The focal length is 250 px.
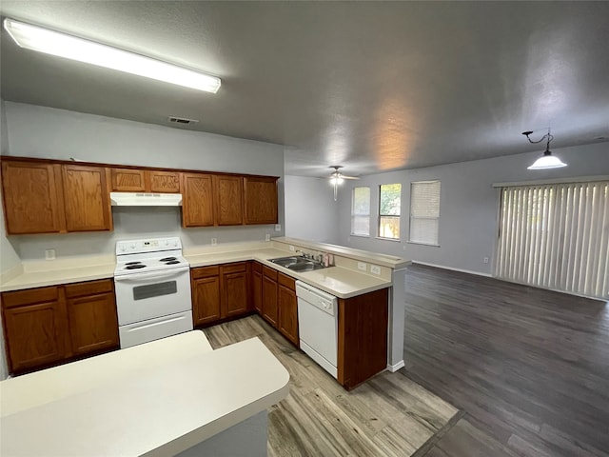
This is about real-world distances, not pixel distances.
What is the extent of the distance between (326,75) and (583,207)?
5237 mm

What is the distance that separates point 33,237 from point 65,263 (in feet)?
1.30

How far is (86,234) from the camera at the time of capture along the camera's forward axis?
297 cm

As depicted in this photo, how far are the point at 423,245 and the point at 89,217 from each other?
7.01 m

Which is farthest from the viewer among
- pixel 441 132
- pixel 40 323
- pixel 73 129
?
pixel 441 132

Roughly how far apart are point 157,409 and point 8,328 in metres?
2.87

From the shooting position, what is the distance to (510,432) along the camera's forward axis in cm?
181

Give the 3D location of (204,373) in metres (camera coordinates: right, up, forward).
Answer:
(-0.32, -0.46, 0.79)

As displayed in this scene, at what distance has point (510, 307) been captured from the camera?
3.96 m

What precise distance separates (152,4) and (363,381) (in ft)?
10.3

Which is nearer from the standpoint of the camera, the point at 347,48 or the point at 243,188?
the point at 347,48

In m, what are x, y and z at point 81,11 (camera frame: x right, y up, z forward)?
(-1.28, 1.24, 1.42)

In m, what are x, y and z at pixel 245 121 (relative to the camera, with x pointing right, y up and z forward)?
(-0.76, 1.37, 3.18)

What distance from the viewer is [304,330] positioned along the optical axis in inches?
104

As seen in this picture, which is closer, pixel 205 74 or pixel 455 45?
pixel 455 45

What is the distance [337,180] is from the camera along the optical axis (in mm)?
6266

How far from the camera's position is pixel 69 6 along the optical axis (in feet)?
4.53

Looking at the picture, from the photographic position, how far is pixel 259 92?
239 cm

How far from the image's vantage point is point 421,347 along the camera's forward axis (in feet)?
9.41

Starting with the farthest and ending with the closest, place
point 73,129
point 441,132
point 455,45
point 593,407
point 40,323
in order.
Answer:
point 441,132 > point 73,129 > point 40,323 > point 593,407 > point 455,45

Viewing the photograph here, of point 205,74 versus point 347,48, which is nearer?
point 347,48

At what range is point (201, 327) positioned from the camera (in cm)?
330

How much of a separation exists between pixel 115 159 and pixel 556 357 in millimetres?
5548
